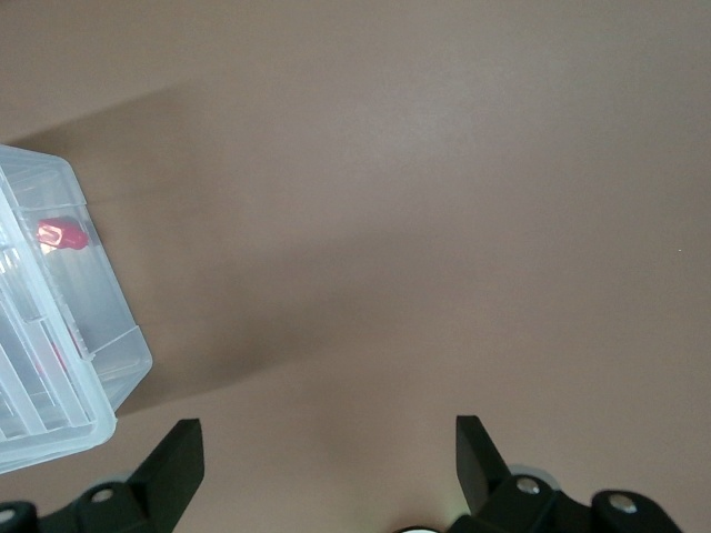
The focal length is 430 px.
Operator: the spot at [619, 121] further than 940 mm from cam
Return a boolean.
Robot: False
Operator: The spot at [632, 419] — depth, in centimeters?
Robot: ~65.0 cm
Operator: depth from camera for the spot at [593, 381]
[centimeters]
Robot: ~63.9 cm
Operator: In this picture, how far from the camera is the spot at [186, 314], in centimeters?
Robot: ~64.1 cm
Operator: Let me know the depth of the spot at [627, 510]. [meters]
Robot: ~0.092 m
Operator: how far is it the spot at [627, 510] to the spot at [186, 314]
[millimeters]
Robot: ~633 mm
